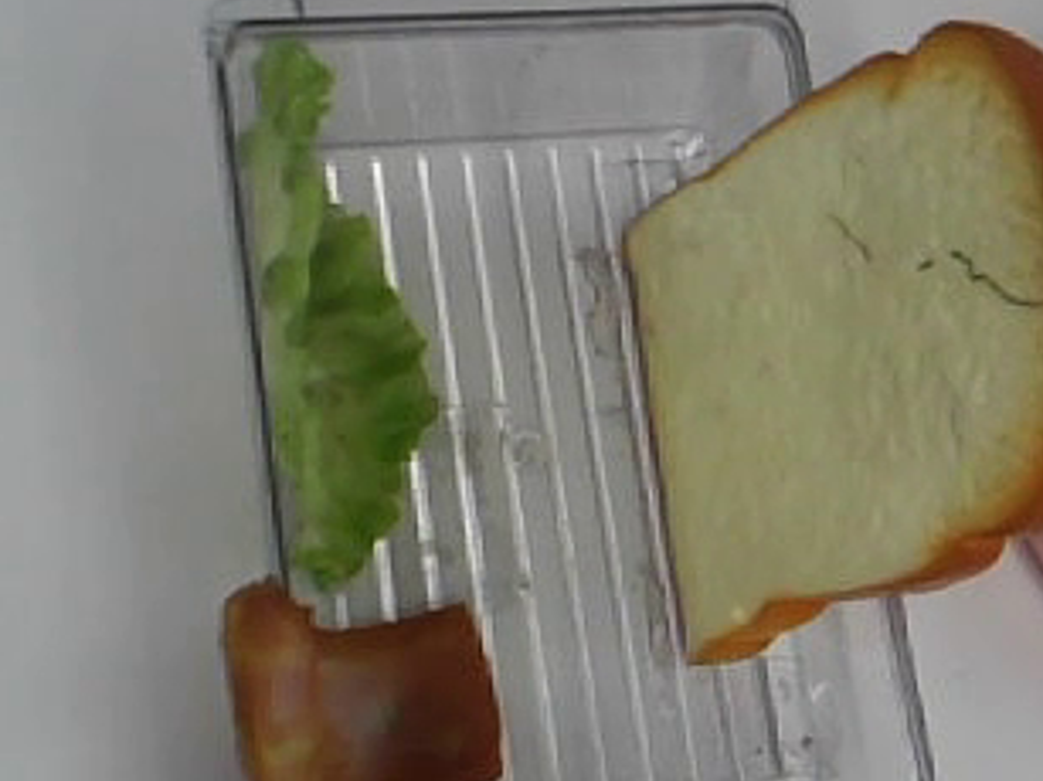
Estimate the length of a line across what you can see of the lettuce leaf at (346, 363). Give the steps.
Actual span ~ 10.6 cm
Opposite edges: (301, 45), (373, 546)
Span in pixels = sqrt((373 - 301)**2 + (546 - 45)**2) = 506 px
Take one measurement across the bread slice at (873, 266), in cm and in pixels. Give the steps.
Actual span ~ 10.3 cm
Opposite edges: (839, 79), (931, 583)
Span in pixels = sqrt((931 - 839)**2 + (583 - 79)**2) = 512 px
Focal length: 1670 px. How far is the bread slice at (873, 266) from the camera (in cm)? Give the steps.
Depth = focal length * actual span / span in pixels = 1670 * 10.3 / 512 = 33.6 cm
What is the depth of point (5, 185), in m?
0.390
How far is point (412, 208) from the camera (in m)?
0.411
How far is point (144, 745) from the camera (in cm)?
37.2
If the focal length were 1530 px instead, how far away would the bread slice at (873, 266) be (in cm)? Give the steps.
Depth = focal length * actual span / span in pixels = 1530 * 10.3 / 512 = 30.8 cm
